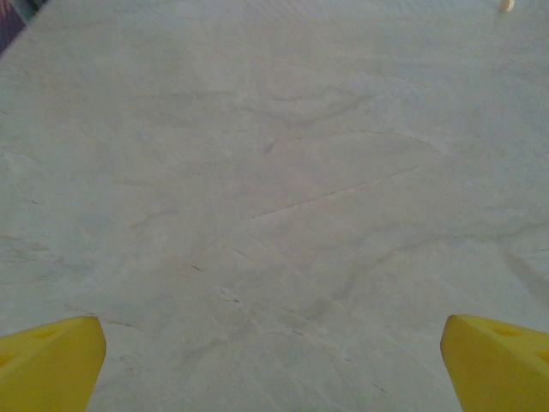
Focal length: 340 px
In this picture, how far from the camera is pixel 164,276 in mm? Just the number.
=> 170
Looking at this photo, what's the depth of pixel 143,300 in mm? Just the number.
=> 163
What's the depth of pixel 505,126 in this frame in mm? Just the number.
=> 206
From the camera, how far is pixel 267,356 in mm? Just the number.
=> 145
At what distance from the camera does pixel 95,174 appear in mm? Just the number.
=> 214
